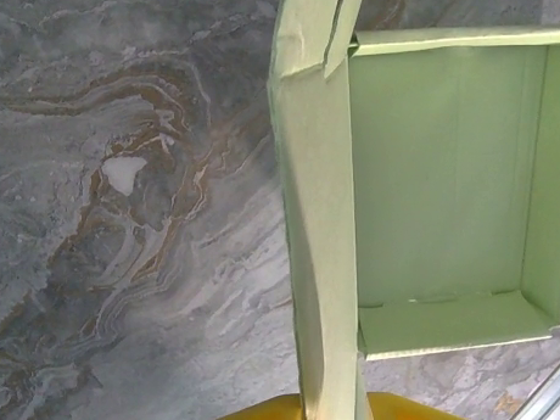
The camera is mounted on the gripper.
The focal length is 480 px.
From the camera's viewpoint, the closer of the surface at x=6, y=328 and the surface at x=171, y=26 is the surface at x=171, y=26.
Straight-line distance, the surface at x=278, y=312 to the surface at x=0, y=24: 19 cm.
For the surface at x=278, y=312 versus the surface at x=0, y=24, the deeper object is the surface at x=278, y=312.
The surface at x=250, y=298 lies at roughly 27 cm from the camera.
In the real scene, the surface at x=6, y=328 and the surface at x=171, y=26 are separated by 19 cm, point to point.
The distance between the camera and the surface at x=84, y=133 comes out to 24 cm.
The surface at x=84, y=133 lies at a distance from the surface at x=250, y=298 of about 12 cm.
